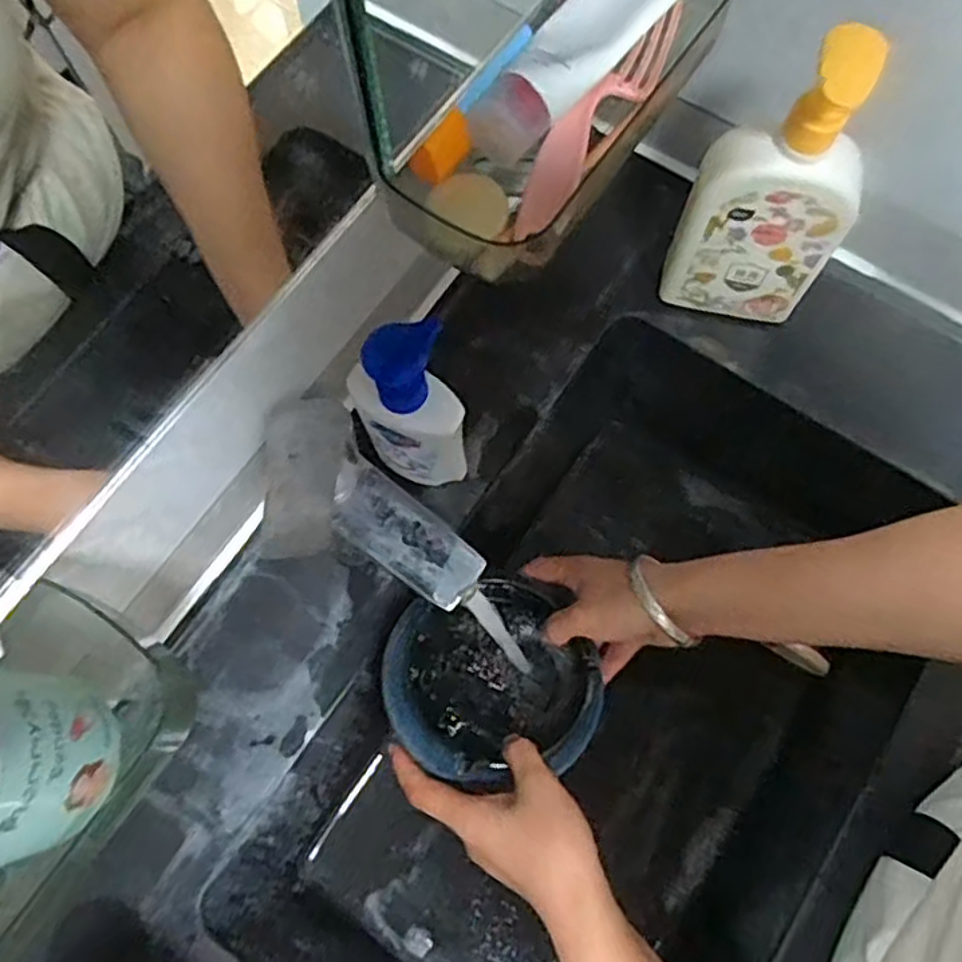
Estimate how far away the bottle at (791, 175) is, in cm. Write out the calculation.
Edge pixels: (845, 22), (732, 317)
Physical size ≈ 20.3 cm
Size in the image = √((845 − 732)² + (317 − 22)²) = 316 px
Focal length ≈ 780 px
Depth = focal length × physical size ÷ size in the image = 780 × 20.3 ÷ 316 = 50.1 cm
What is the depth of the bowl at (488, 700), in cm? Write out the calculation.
Edge pixels: (381, 684), (604, 684)
Physical size ≈ 14.3 cm
Size in the image = 604 − 381 = 223 px
Depth = focal length × physical size ÷ size in the image = 780 × 14.3 ÷ 223 = 50.0 cm
